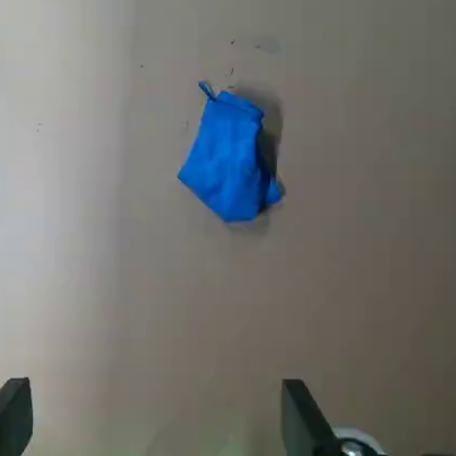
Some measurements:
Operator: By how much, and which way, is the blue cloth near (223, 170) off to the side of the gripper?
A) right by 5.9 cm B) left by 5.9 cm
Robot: A)
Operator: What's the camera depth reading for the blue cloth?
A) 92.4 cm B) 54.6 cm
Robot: B)
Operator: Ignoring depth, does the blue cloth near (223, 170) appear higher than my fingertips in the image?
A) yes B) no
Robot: A)
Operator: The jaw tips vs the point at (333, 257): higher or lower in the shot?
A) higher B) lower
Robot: B)
